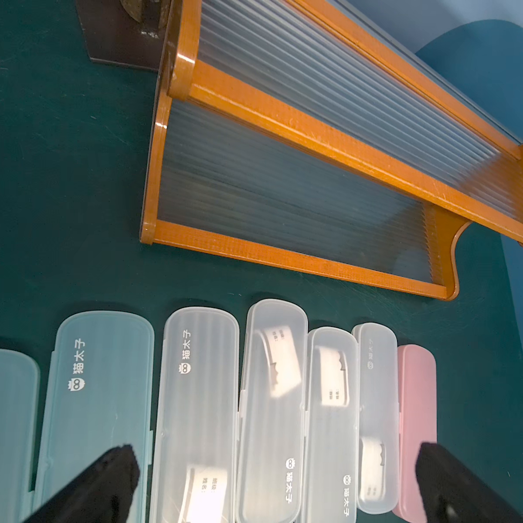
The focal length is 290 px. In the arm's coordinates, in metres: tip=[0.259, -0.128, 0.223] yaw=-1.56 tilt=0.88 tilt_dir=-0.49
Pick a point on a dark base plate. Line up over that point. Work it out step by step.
Dark base plate: pixel (117, 40)
Where the gripper would land: (167, 393)
Gap right in the picture ≈ -0.081 m
Gap up in the picture ≈ 0.335 m
Picture right, in the arm's axes = (cos(yaw), sin(yaw)) = (cos(-1.56), sin(-1.56)) = (0.011, -1.000)
Picture up, in the arm's axes = (-sin(yaw), cos(yaw)) = (1.000, 0.011)
Move = gap right × picture right + gap up × picture up = -0.081 × (0.011, -1.000) + 0.335 × (1.000, 0.011) = (0.334, 0.085) m
New position = tip + move = (0.259, -0.128) + (0.334, 0.085) = (0.593, -0.043) m
Distance to move = √(0.334² + 0.085²) = 0.345 m
Lined up already (within 0.02 m)? 0.345 ≥ 0.02, so no
